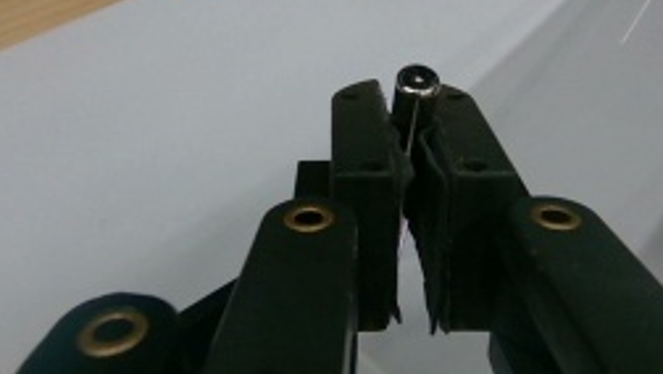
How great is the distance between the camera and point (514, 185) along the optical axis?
81 millimetres

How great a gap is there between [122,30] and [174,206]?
7.4 centimetres

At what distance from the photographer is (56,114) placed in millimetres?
178

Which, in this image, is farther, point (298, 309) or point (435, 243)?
point (435, 243)

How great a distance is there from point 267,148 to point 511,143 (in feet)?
0.250

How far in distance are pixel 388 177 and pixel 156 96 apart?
0.122m

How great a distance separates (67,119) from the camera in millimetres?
178

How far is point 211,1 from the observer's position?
207 millimetres

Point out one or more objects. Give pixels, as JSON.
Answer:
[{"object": "corner screw", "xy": [417, 80]}]

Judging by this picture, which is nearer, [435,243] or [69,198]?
[435,243]

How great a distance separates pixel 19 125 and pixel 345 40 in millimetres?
107

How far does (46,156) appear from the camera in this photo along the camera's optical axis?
0.559ft

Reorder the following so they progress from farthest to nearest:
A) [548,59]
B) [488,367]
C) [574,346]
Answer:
[548,59], [488,367], [574,346]

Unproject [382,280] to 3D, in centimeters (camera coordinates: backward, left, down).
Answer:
(-8.7, -0.8, 1.4)

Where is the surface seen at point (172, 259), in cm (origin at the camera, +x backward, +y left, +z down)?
(-15.5, 4.2, 1.9)

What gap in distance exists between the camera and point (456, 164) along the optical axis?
8.3cm

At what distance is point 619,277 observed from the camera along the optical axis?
0.207ft

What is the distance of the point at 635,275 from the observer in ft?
0.209
